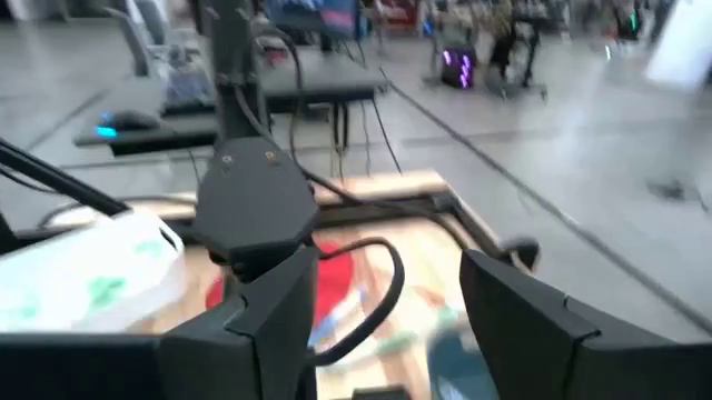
Of the two, the spot at pixel x=426, y=128 and the spot at pixel x=129, y=180, the farther is the spot at pixel x=426, y=128.
Between the spot at pixel x=409, y=218 and the spot at pixel x=250, y=238, the distance is 0.52 meters.
The spot at pixel x=250, y=238 sits 0.18 meters from the camera.
The estimated distance from the spot at pixel x=692, y=310 to the spot at pixel x=426, y=128 is 2.32 meters.
The spot at pixel x=409, y=218 appears at a camera distance of 0.68 meters.
